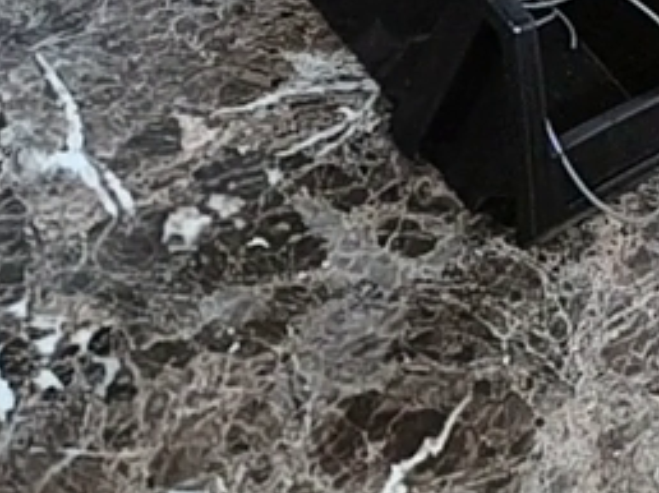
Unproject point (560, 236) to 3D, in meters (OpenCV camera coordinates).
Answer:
(0.079, -0.003, 0.295)

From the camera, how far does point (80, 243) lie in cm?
25.0

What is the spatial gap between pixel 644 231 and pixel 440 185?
3.15 inches

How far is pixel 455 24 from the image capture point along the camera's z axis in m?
0.24

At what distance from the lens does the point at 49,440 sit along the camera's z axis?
0.718ft

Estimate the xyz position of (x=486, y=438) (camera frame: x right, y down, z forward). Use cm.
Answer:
(4.7, 5.5, 25.1)

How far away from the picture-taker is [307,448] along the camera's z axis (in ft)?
0.77

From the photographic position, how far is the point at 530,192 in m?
0.25

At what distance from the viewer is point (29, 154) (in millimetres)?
261

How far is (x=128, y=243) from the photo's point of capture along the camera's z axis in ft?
0.83

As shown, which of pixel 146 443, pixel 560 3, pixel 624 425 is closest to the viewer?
pixel 146 443

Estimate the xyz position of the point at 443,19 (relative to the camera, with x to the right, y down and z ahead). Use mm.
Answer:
(34, -65, 248)

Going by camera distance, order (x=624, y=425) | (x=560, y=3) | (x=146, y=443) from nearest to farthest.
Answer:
(x=146, y=443), (x=624, y=425), (x=560, y=3)

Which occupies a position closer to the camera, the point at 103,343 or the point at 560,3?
the point at 103,343

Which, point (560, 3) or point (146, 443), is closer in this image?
point (146, 443)

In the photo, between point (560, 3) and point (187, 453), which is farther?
point (560, 3)

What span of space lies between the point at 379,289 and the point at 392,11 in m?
0.09

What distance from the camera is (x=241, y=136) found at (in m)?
0.28

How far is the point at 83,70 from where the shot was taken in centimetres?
28.2

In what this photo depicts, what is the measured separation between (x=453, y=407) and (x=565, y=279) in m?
0.06

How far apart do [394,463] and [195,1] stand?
0.18 metres

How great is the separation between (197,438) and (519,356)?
10.2 centimetres

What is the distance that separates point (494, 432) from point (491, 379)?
1.7 centimetres
